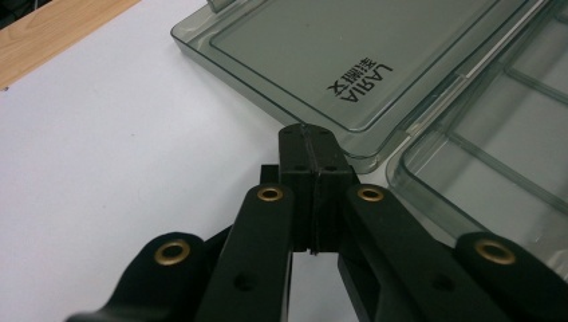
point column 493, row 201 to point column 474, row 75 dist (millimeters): 62
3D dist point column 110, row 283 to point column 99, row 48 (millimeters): 139
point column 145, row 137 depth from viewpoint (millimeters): 143
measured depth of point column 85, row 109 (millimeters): 156
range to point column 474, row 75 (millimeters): 136
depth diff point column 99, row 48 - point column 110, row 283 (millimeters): 62
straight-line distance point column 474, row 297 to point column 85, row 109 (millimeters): 183
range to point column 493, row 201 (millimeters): 111
